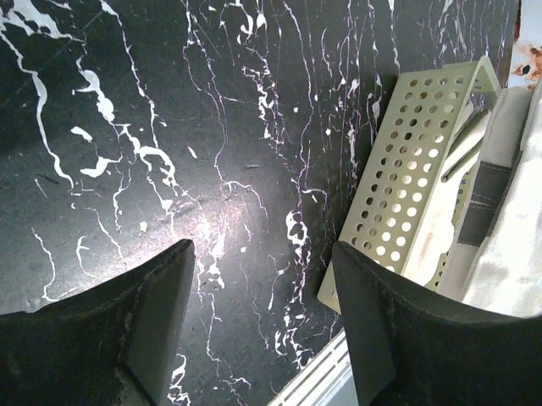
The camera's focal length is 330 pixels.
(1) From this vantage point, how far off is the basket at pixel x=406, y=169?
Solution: 32.6 centimeters
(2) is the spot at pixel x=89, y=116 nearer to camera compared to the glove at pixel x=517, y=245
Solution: Yep
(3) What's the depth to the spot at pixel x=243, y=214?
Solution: 27.2 centimeters
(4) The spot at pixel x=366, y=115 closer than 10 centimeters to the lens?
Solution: Nope
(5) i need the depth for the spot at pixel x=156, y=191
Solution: 21.9 centimeters
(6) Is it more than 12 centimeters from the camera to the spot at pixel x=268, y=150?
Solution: Yep
